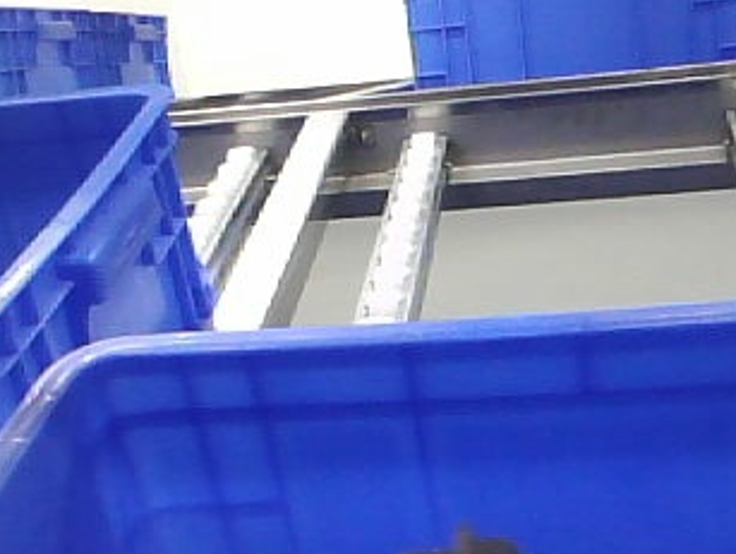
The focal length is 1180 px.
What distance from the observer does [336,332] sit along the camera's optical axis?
476mm

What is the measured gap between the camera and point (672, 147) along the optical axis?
1106 mm

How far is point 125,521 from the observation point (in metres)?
0.51

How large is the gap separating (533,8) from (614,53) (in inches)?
4.57

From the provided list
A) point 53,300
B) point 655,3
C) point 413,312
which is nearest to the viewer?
point 53,300

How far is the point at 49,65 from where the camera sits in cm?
163.7

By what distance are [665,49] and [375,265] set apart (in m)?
0.72

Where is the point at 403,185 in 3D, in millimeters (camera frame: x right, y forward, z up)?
(31, 1025, 79)

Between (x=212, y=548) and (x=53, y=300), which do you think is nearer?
(x=212, y=548)

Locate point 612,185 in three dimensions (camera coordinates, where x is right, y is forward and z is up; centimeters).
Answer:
(22.9, 109.6, 8.5)

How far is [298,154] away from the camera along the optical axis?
3.497 feet

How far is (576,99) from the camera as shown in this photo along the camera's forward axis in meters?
1.10

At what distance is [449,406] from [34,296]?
0.730 ft

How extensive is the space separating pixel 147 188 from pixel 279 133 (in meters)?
0.45

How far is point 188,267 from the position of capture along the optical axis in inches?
31.16

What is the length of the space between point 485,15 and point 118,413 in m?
1.08

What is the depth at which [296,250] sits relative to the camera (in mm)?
920

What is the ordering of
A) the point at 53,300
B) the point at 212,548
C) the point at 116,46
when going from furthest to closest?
the point at 116,46 > the point at 53,300 > the point at 212,548

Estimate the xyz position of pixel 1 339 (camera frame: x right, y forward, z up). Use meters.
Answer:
(-0.166, 0.549, -0.029)

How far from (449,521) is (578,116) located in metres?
0.67

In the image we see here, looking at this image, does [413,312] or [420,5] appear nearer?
[413,312]

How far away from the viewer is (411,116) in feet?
3.71

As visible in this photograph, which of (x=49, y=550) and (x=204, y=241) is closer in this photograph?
(x=49, y=550)
